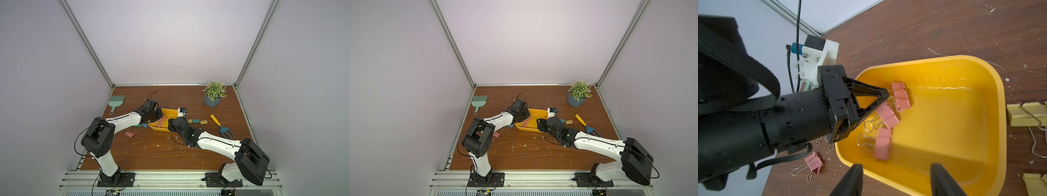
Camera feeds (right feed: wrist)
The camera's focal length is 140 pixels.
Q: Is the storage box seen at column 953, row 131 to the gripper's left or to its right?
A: right
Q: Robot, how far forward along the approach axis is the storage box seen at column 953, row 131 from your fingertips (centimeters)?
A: 10.5
